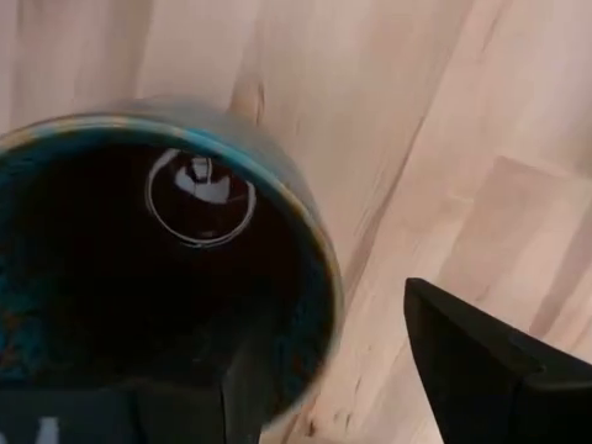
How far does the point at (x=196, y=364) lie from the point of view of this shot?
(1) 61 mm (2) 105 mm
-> 1
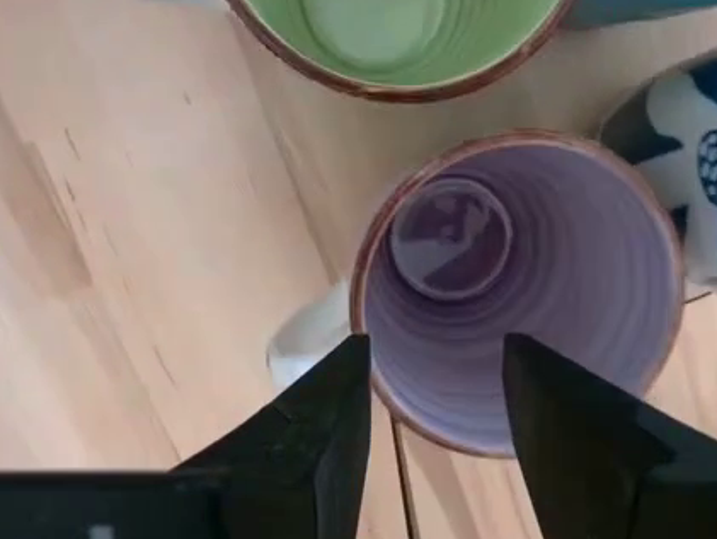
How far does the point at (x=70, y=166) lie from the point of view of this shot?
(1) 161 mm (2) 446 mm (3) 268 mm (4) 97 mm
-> 3
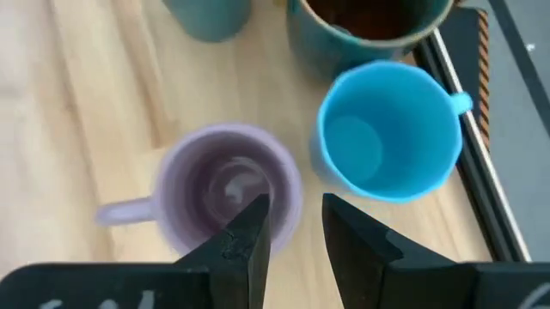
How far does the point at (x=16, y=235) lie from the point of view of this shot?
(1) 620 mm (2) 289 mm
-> 2
